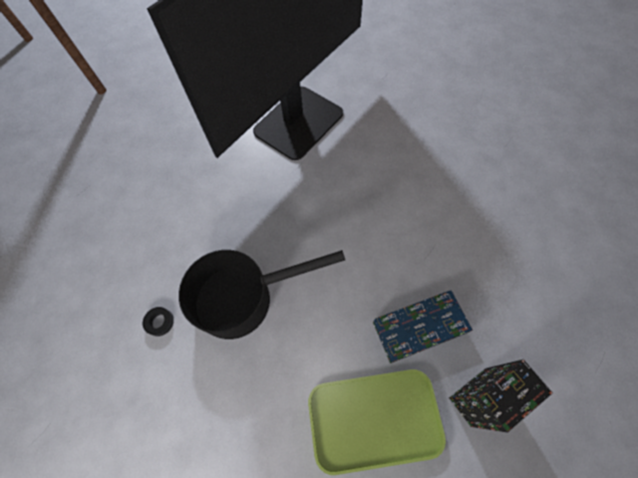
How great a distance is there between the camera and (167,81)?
3.587 feet

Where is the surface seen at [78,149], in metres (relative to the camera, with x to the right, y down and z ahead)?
(-0.654, -0.242, 0.995)

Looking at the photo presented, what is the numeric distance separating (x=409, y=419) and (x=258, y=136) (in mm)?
760

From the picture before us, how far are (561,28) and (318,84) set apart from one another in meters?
0.788

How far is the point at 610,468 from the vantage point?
26.03 inches

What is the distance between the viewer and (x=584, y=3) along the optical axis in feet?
3.894

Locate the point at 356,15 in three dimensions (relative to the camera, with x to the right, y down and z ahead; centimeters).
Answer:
(9.5, -56.8, 92.9)

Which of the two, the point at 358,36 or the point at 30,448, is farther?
the point at 358,36

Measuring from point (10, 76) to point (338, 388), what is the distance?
1324 mm

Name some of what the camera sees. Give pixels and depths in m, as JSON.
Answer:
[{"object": "pot", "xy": [234, 291], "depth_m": 0.814}, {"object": "monitor", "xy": [255, 66], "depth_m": 0.739}, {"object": "box", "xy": [421, 326], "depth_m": 0.736}]

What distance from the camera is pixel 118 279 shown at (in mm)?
837

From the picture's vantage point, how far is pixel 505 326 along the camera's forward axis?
2.527 ft

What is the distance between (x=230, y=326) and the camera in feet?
2.565

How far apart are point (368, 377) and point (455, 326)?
202mm

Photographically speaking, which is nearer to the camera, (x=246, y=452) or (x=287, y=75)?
(x=246, y=452)

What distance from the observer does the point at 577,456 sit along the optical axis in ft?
2.199

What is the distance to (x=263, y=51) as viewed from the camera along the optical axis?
0.733 metres

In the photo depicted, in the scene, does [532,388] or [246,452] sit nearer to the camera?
[532,388]
